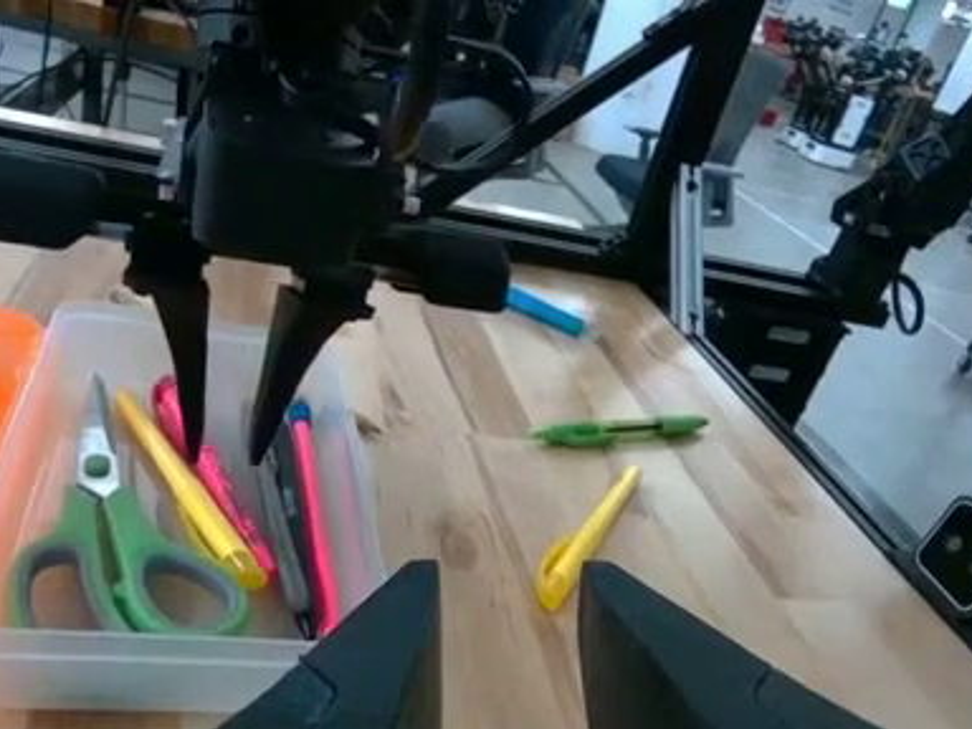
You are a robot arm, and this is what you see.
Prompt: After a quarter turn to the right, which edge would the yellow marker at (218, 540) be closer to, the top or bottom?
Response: top

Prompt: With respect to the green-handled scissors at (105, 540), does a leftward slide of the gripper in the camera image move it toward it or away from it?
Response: toward it

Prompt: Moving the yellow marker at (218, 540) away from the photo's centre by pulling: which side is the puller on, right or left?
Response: left

